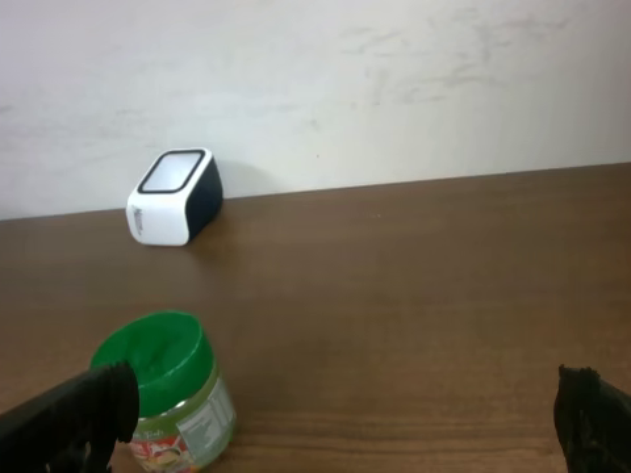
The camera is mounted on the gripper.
Camera distance of the point at x=420, y=196?
(A) 99.8 cm
(B) 57.1 cm
B
If I'm looking through this camera, how far away is the point at x=427, y=363?
(A) 17.2 cm
(B) 31.8 cm
B
What's the range from the camera to the point at x=571, y=438?
(A) 22.8 cm
(B) 8.6 cm
(C) 14.0 cm
(D) 37.2 cm
B
What distance is the point at x=141, y=210 from the camera at?
(A) 116.8 cm
(B) 54.0 cm
(C) 25.0 cm
(D) 11.6 cm
B
What's the depth to the point at x=57, y=139?
(A) 64.9 cm
(B) 31.3 cm
(C) 15.1 cm
A
